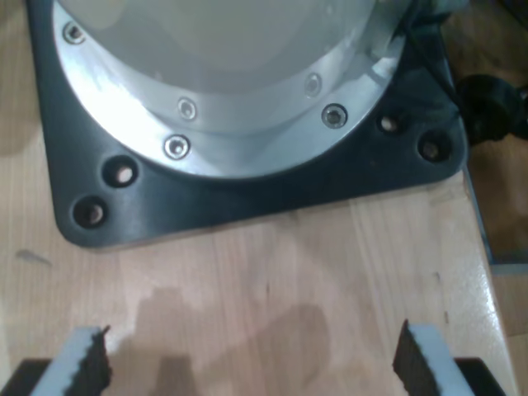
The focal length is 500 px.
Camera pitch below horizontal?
86°

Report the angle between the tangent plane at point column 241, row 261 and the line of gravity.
90°

